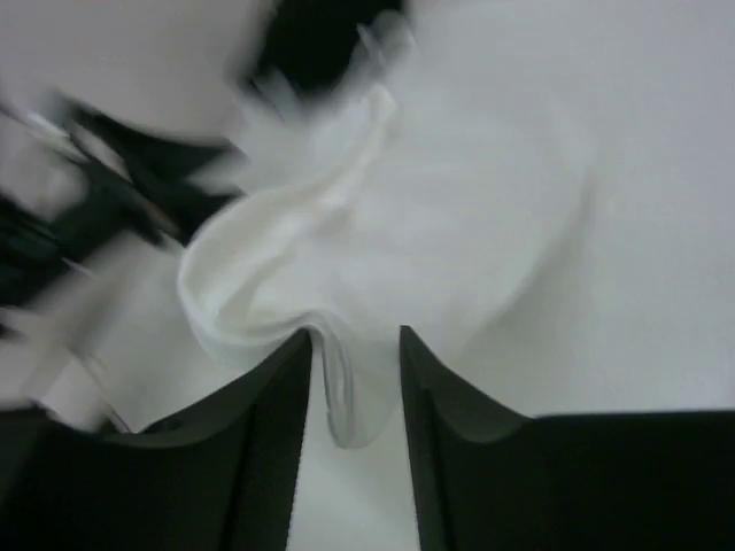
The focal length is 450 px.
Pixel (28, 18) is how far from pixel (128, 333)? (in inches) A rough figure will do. About 17 inches.
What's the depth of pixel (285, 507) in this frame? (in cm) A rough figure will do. About 11 centimeters.
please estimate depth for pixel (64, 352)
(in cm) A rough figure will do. About 67 centimeters.
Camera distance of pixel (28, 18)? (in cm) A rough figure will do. About 59 centimeters.
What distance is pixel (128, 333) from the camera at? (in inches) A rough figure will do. About 24 inches.
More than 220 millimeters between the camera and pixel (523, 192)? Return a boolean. True
